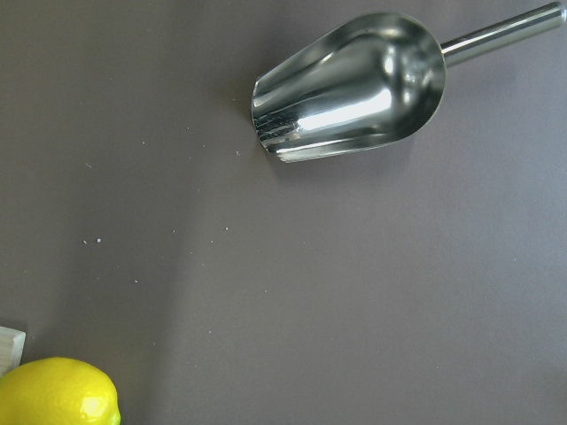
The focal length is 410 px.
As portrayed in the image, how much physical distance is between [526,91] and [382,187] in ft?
0.504

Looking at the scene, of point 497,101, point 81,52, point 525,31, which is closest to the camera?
point 525,31

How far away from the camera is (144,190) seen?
1.093 ft

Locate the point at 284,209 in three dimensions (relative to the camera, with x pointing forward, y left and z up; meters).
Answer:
(0.344, 0.000, 0.002)

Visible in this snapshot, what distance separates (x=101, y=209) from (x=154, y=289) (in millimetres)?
78

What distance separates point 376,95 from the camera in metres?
0.316

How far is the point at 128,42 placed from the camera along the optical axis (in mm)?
327

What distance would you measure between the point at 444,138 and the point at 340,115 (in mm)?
100

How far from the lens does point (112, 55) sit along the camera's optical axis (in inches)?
12.86

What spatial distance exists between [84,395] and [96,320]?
0.062 m

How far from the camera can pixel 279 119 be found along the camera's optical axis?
32.7cm

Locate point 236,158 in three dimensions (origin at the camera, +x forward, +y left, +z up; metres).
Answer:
(0.338, 0.039, 0.044)

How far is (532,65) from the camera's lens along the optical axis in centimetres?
35.7

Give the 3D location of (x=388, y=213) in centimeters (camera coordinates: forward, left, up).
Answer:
(35.1, -8.9, -0.2)

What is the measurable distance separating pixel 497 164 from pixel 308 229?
0.175 metres

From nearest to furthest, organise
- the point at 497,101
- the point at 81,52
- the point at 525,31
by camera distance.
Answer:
the point at 525,31
the point at 81,52
the point at 497,101

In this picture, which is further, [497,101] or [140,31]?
[497,101]

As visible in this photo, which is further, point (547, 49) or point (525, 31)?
point (547, 49)

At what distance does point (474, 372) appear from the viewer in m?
0.364

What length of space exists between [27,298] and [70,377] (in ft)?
0.264

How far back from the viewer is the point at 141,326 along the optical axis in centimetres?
33.8

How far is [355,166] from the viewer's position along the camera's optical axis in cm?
34.7
